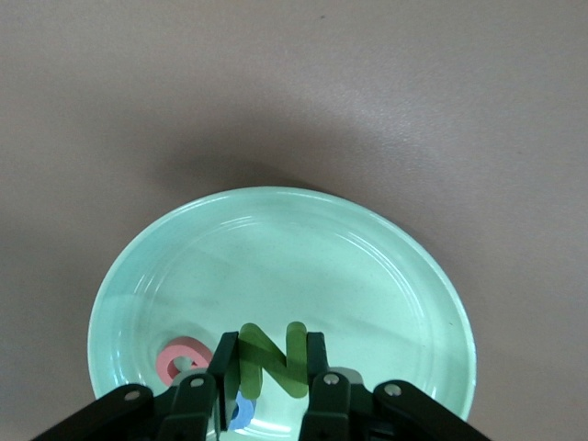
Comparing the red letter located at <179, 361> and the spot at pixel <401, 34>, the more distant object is the red letter located at <179, 361>.
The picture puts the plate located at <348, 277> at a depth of 19 cm.
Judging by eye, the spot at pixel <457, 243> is 18 cm from the camera.
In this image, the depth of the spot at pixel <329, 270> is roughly 19 cm.
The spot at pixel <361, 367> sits 20 cm from the camera.
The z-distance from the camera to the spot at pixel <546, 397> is 20 cm.
